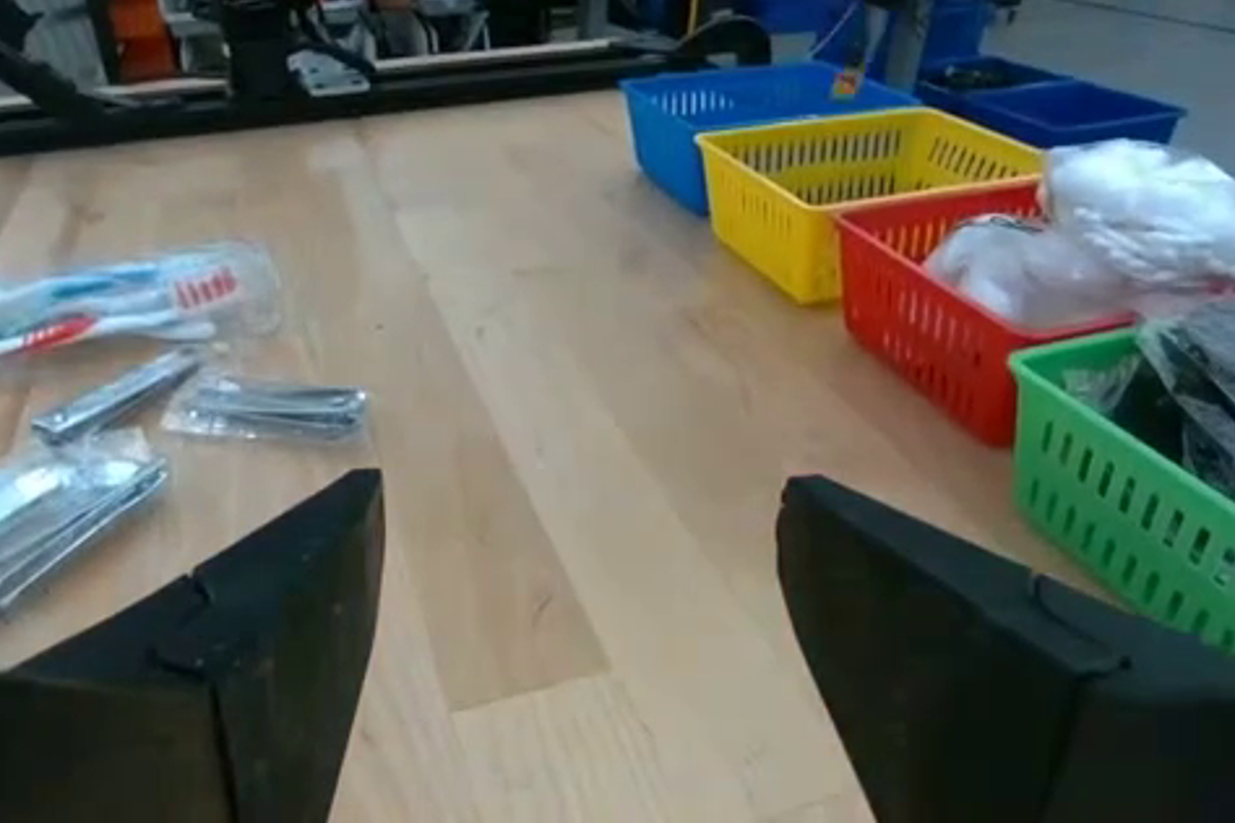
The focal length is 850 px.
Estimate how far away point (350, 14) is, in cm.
209.9
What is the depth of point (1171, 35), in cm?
407.4
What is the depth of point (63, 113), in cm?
62.3
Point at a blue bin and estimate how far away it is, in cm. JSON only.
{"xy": [1072, 110], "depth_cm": 273.3}
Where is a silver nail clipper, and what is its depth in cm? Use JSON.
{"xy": [87, 415], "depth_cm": 32.8}
